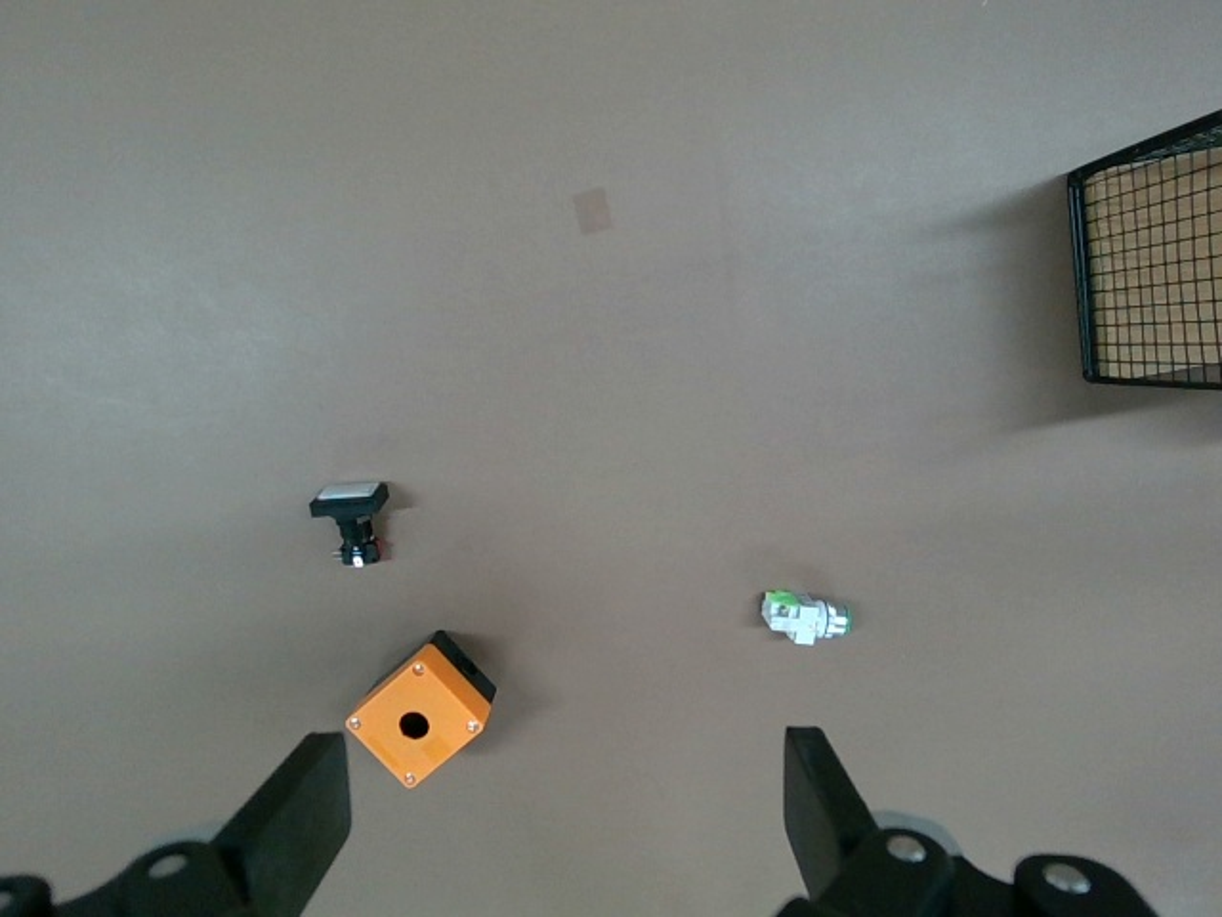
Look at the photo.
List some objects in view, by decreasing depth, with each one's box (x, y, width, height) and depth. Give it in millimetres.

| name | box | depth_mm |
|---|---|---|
| orange box | [348, 630, 148, 159] | 532 |
| black wire basket | [1067, 111, 155, 277] | 517 |

